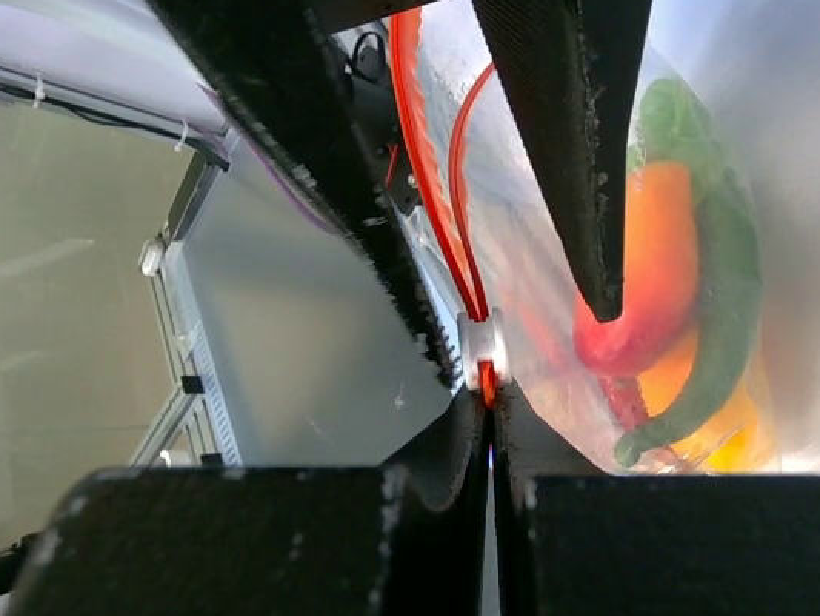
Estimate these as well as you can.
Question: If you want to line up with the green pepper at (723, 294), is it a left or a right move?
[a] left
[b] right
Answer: b

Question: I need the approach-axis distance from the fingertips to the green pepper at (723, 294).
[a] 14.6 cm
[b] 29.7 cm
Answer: a

